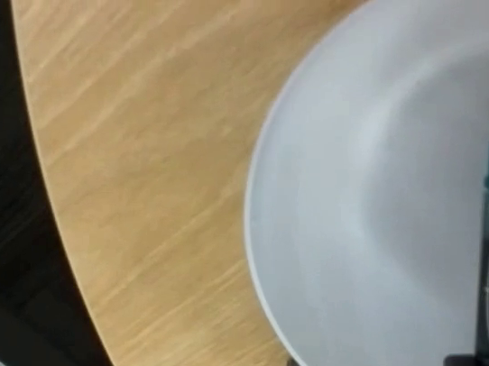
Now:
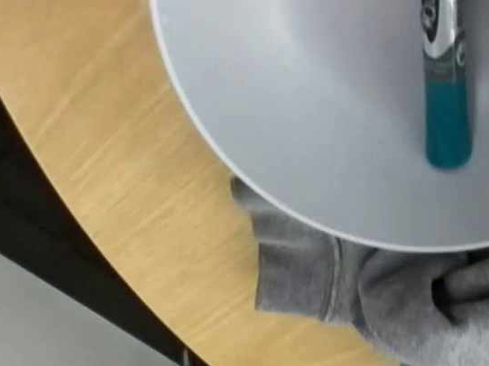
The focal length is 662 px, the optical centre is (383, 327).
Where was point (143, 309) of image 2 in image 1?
out of view
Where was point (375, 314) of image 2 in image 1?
out of view
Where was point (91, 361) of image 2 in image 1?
out of view
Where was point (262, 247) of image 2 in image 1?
out of view
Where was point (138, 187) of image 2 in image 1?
[190, 357]
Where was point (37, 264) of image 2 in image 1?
out of view
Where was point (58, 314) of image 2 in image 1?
out of view
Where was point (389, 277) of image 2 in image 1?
out of view
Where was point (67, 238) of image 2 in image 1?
out of view
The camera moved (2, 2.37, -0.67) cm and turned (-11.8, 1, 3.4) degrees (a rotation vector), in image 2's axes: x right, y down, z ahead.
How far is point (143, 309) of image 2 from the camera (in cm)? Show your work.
Same point in image 1: out of view, so can't triangulate
Depth by eye ≈ 146.2 cm
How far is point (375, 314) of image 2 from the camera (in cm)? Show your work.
Same point in image 1: out of view, so can't triangulate
Depth by eye ≈ 31.9 cm
